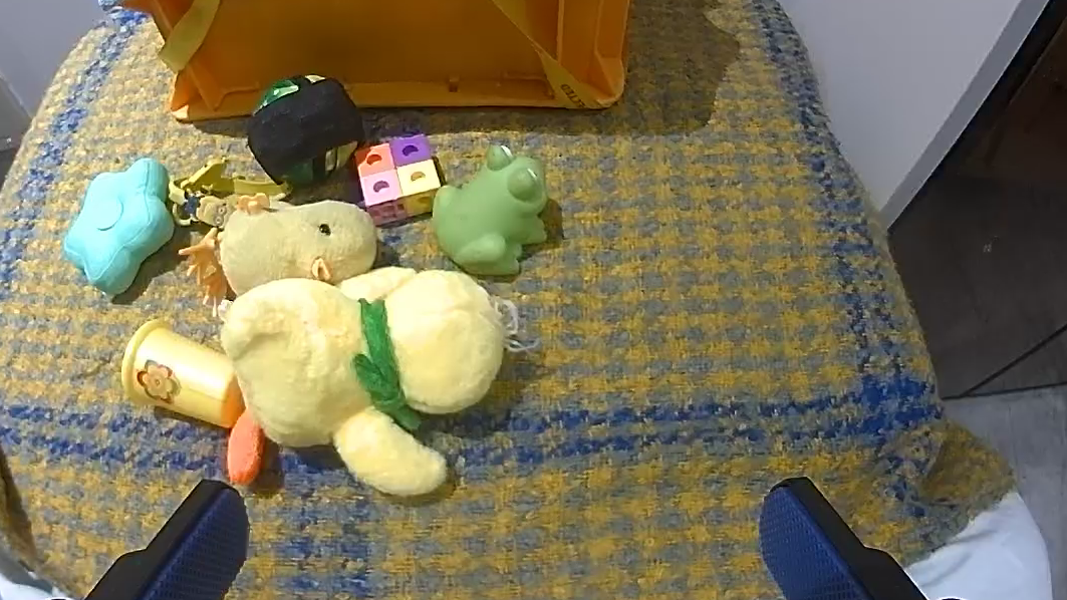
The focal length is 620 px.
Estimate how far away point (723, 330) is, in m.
0.284
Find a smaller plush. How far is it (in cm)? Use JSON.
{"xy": [299, 246], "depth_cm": 26.3}
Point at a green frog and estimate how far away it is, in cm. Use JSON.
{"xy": [492, 216], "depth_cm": 28.9}
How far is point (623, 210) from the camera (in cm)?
31.7
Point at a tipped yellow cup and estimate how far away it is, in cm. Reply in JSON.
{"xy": [174, 381], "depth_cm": 24.5}
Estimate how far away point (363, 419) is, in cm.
24.0
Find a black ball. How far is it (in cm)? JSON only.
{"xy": [304, 130], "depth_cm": 29.1}
